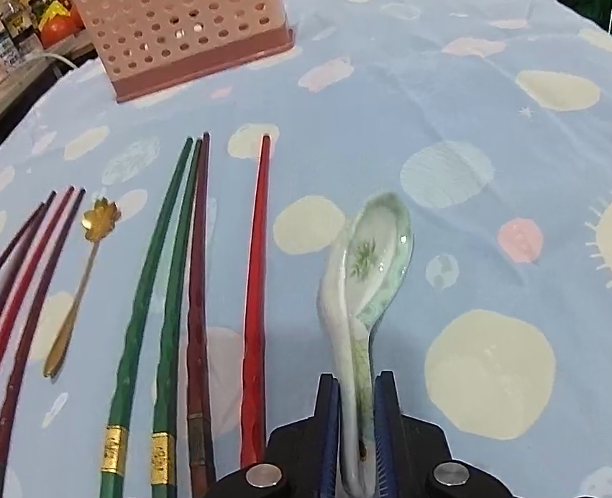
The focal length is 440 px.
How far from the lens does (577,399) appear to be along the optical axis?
11.8 centimetres

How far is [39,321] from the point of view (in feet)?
0.713

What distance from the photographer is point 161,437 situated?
147mm

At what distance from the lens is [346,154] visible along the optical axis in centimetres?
23.4

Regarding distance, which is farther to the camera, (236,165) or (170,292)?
(236,165)

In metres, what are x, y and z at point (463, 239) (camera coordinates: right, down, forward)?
(0.064, -0.004, 0.174)

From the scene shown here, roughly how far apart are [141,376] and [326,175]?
0.430ft

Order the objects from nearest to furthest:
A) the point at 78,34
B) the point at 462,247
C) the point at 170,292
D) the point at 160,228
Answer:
the point at 462,247 → the point at 170,292 → the point at 160,228 → the point at 78,34

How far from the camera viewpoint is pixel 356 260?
0.511ft

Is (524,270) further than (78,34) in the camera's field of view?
No

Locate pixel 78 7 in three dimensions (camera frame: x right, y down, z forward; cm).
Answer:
(-21.9, -22.7, 33.5)

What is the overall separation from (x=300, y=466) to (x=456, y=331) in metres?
0.091

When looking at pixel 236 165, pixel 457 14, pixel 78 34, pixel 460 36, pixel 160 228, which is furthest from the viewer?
pixel 78 34

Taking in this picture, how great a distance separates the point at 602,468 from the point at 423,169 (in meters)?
0.155

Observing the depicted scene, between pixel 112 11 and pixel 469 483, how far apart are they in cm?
43.3

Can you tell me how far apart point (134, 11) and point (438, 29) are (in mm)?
266

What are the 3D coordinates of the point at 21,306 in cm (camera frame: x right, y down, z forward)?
(-17.7, 3.1, 23.2)

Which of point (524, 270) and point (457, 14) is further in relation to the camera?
point (457, 14)

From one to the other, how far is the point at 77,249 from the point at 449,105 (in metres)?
0.239

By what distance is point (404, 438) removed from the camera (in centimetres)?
8.0

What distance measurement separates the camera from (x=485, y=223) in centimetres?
17.6

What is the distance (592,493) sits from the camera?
9.7 centimetres

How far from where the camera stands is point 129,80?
39.3 centimetres
